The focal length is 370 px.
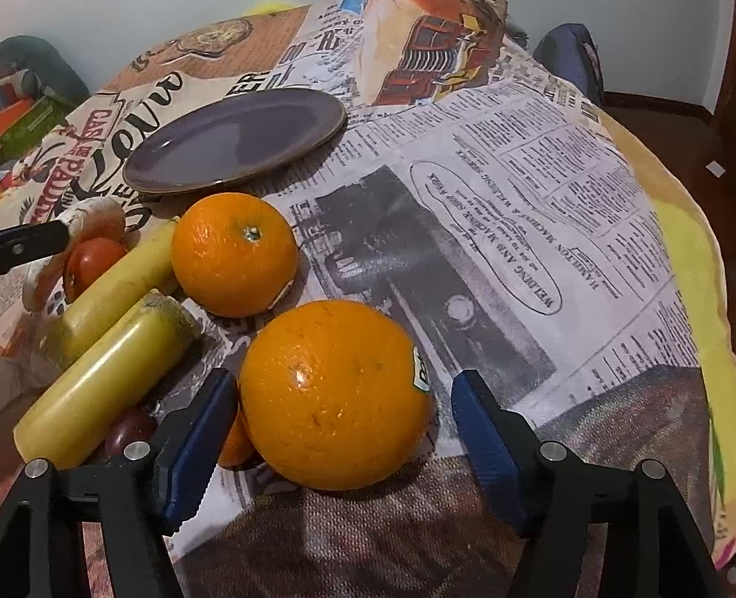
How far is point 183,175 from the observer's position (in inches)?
10.16

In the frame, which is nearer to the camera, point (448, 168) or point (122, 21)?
point (448, 168)

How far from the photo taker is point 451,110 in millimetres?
270

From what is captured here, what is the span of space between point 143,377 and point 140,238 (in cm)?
13.7

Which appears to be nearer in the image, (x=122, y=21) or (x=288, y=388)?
(x=288, y=388)

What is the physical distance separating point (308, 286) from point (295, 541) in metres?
0.121

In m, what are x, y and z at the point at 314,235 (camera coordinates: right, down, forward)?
(-0.030, -0.036, 0.209)

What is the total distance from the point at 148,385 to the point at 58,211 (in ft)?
0.929

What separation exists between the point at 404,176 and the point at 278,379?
6.73 inches

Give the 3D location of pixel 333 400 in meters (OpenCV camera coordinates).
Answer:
(-0.009, 0.026, 0.093)

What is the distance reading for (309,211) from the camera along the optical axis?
0.222 metres

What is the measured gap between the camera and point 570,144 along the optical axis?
0.760 feet

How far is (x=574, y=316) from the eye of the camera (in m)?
0.153

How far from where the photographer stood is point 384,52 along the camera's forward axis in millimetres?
350

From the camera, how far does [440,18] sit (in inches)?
15.07

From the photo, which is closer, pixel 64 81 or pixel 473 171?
pixel 473 171

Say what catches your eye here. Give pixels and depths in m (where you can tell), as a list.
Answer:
- small orange (235, 443)
- table (565, 186): 0.207 m
- large orange (334, 395): 0.093 m
- bananas (105, 380): 0.130 m
- small dark fruit (129, 431): 0.132 m

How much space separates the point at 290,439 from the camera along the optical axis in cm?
9.2
